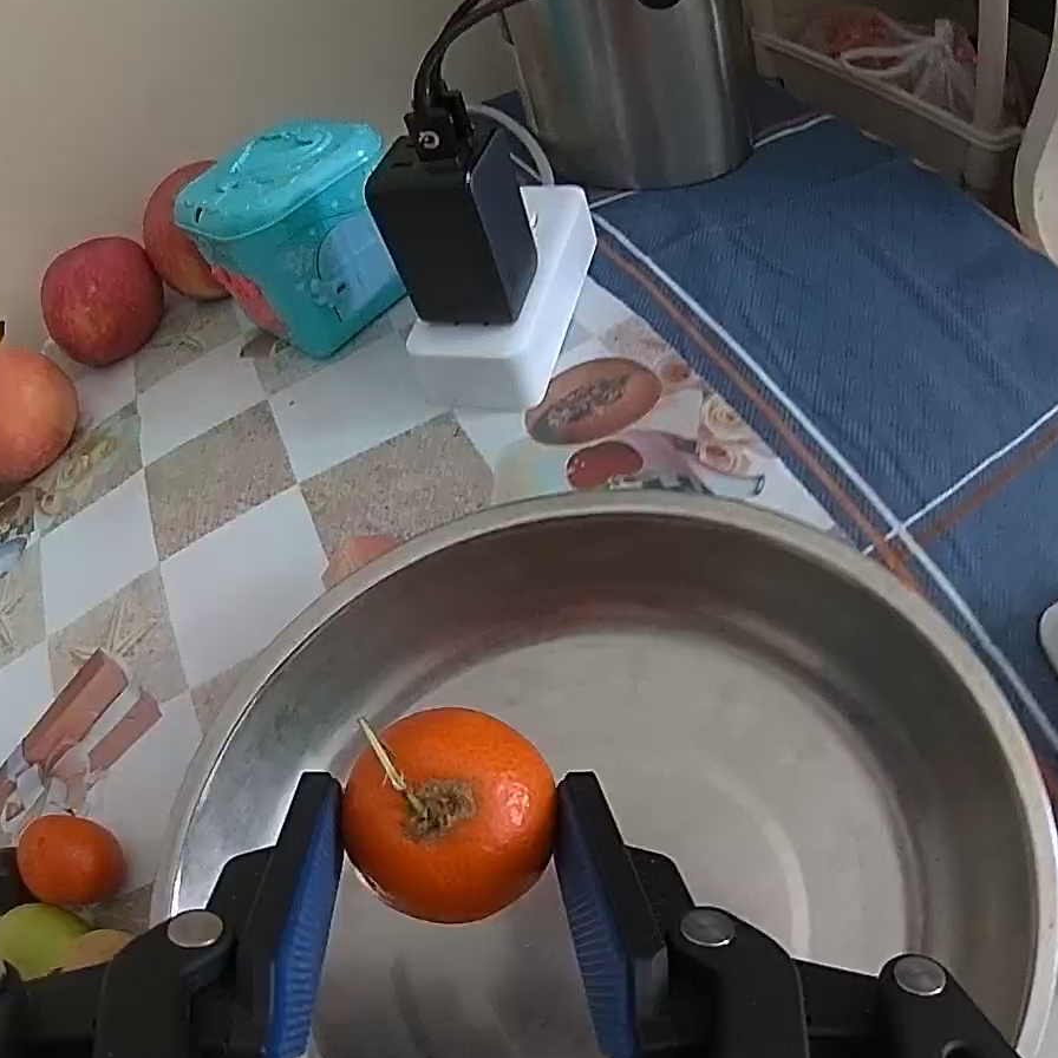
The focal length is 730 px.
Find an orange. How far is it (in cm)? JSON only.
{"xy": [459, 848], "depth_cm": 10.6}
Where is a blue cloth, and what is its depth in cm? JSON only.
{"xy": [972, 416], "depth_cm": 20.5}
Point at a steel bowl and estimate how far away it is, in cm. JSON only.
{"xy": [782, 725], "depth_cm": 18.3}
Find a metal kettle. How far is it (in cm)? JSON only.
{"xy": [637, 64], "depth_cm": 26.2}
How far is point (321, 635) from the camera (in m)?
0.206
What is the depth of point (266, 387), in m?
0.314
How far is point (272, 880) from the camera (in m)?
0.089
